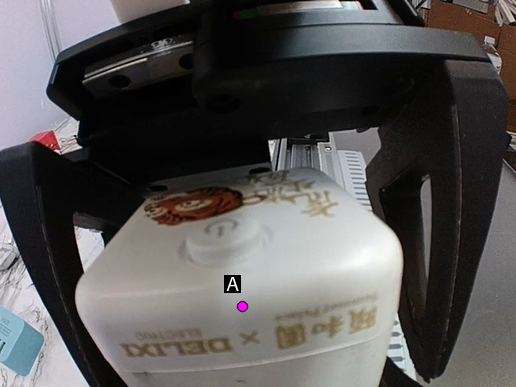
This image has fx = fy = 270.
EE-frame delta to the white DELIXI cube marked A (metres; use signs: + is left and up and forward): 0.004, 0.058, -0.036
